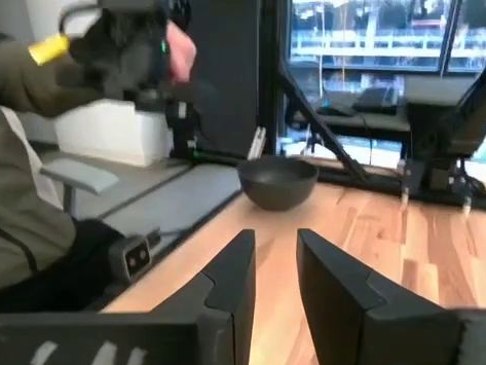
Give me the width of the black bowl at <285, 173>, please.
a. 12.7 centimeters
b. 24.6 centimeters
a
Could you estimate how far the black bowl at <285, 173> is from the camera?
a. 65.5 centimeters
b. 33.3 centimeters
a
